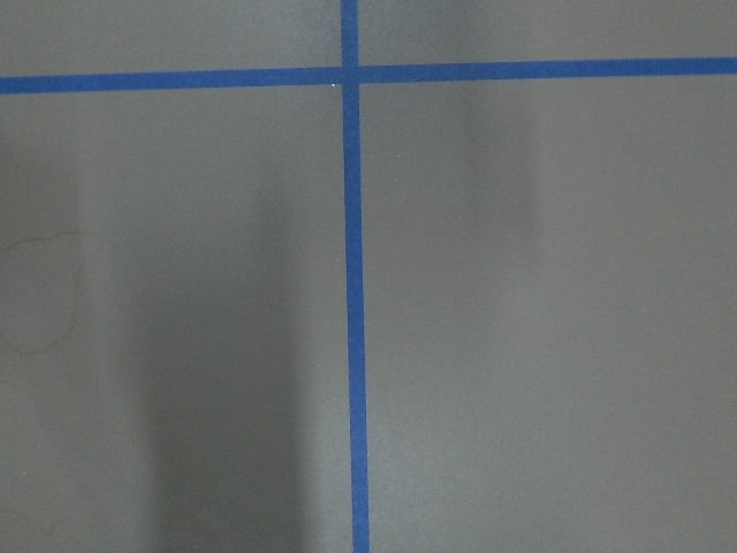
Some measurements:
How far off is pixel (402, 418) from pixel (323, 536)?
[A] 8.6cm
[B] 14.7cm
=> A
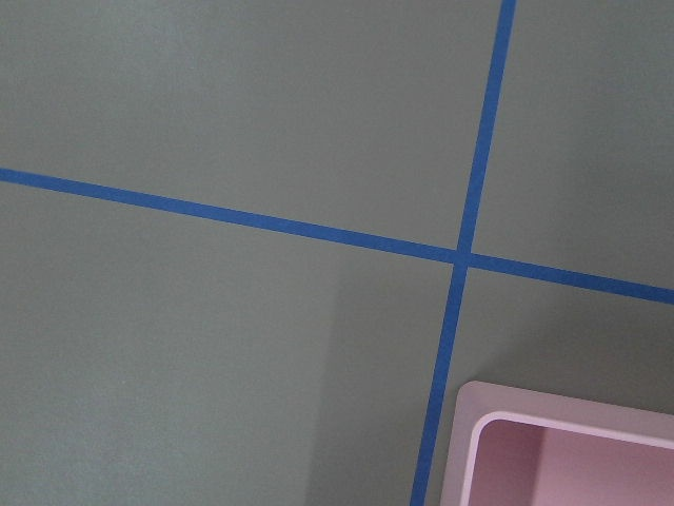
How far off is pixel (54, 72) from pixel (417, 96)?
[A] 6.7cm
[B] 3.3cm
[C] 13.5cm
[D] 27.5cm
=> D
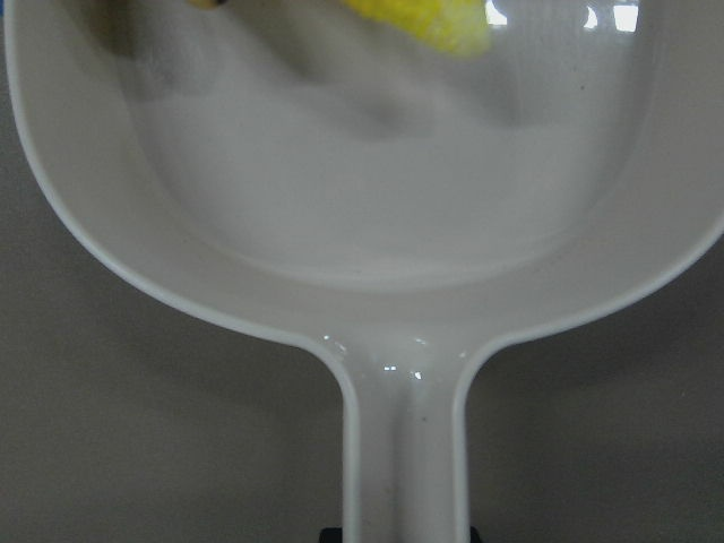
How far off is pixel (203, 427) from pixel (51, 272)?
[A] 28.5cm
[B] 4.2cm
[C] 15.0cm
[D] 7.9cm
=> D
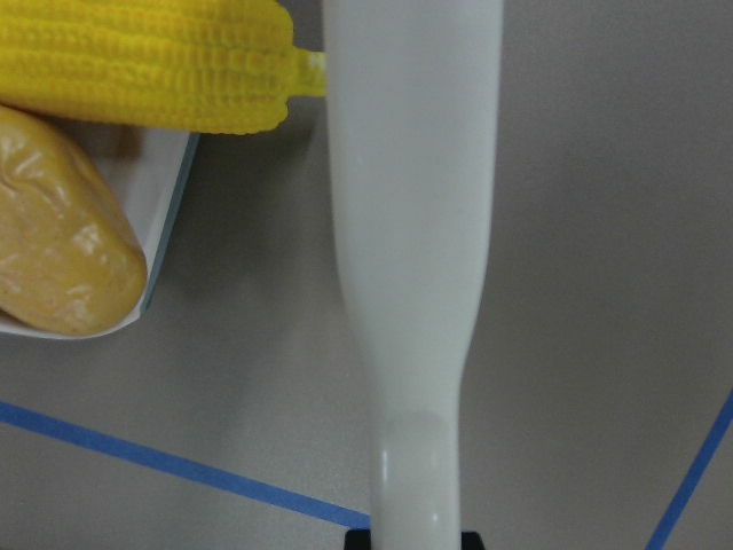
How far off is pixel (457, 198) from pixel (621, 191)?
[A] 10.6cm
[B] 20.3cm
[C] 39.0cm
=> B
